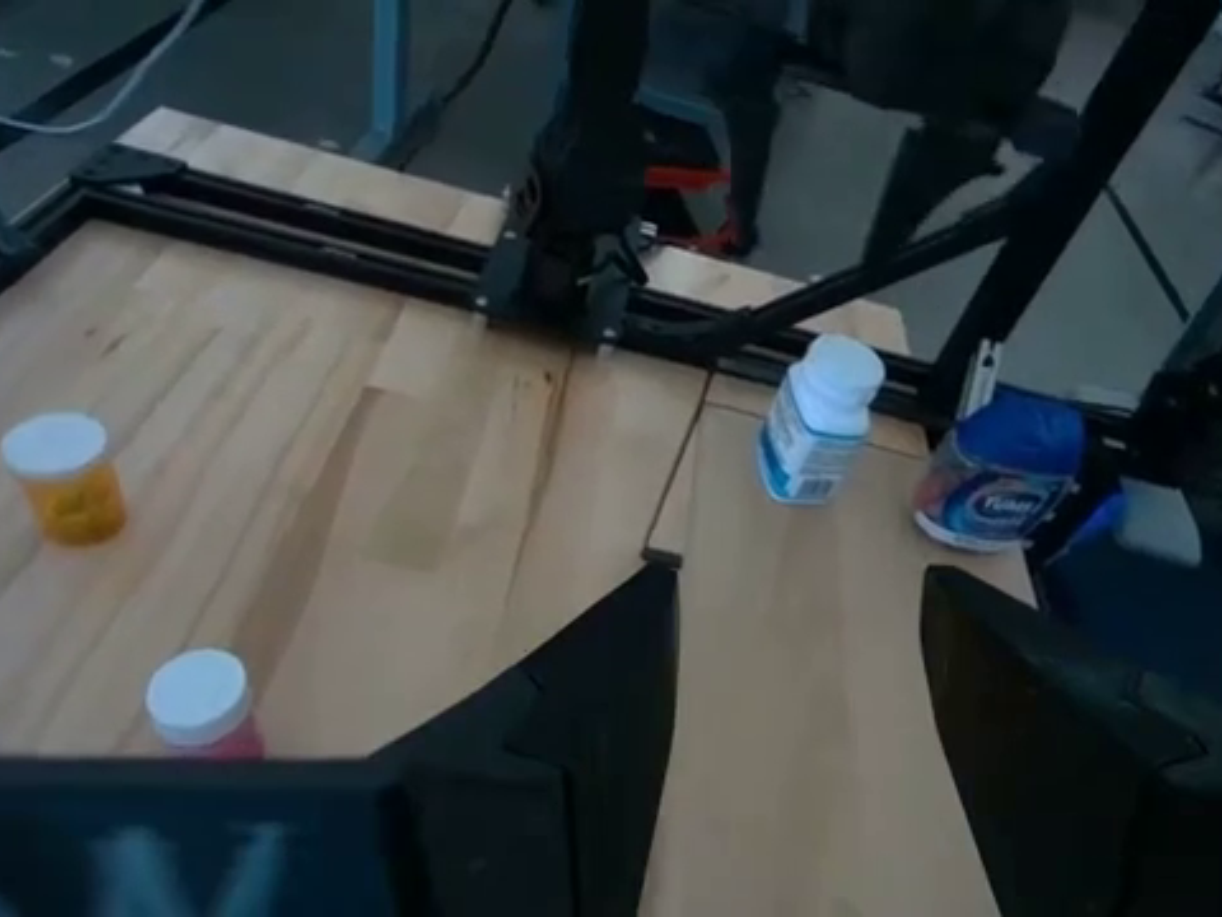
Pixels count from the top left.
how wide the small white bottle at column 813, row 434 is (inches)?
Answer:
About 2.1 inches.
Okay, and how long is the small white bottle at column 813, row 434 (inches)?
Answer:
About 3.6 inches.
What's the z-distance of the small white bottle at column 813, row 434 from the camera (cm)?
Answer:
About 41.5 centimetres.
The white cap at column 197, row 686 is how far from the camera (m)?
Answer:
About 0.365 metres.
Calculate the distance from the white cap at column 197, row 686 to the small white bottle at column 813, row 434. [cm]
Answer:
About 30.6 centimetres.
